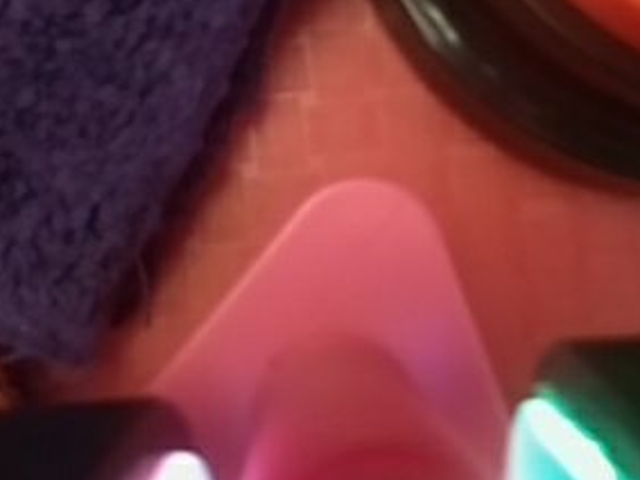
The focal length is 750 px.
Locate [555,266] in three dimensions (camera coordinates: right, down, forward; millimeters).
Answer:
(30, 4, 96)

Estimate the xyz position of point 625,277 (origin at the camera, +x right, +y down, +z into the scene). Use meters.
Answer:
(0.040, 0.005, 0.096)

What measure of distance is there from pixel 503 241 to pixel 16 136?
0.193 ft

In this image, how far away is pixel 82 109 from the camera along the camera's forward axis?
0.253 feet

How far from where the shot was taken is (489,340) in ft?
0.313

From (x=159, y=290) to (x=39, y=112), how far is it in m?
0.027

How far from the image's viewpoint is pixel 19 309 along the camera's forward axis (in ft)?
0.262

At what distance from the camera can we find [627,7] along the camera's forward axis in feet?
0.212

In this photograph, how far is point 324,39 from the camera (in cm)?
9.4

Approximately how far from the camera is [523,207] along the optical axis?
96mm

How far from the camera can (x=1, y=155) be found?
7.8cm

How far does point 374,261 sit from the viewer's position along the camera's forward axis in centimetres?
9.5

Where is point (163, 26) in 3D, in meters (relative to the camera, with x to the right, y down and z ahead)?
(-0.016, -0.022, 0.076)

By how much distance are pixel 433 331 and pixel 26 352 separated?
0.157ft

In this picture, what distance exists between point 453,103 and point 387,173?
0.012m

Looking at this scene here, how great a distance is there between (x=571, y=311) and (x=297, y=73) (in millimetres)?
47

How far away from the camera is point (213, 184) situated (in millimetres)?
94

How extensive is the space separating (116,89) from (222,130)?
0.055 ft
